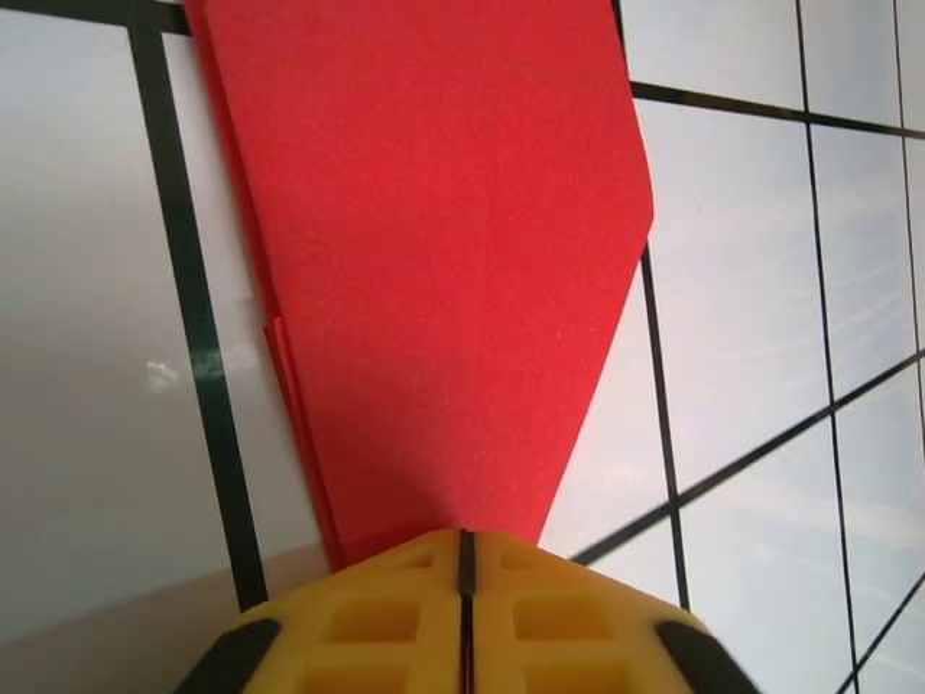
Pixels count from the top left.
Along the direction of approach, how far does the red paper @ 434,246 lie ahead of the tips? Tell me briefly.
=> Looking down the gripper's axis, the fingertips are behind the red paper @ 434,246 by 1.0 inches.
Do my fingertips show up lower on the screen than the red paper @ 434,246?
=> Yes.
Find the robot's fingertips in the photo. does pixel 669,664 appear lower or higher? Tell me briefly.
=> Pixel 669,664 is lower in the photo.
